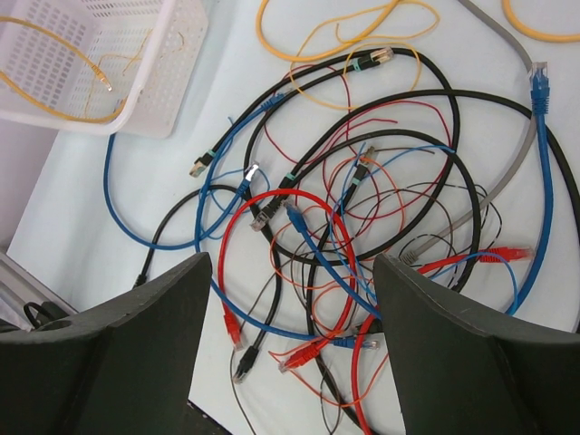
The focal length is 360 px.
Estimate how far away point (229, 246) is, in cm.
43.2
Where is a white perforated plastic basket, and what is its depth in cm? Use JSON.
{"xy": [159, 33], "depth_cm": 40.6}
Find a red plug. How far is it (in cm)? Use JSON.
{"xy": [232, 326], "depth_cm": 39.7}
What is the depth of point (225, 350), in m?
0.407
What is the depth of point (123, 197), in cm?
52.5
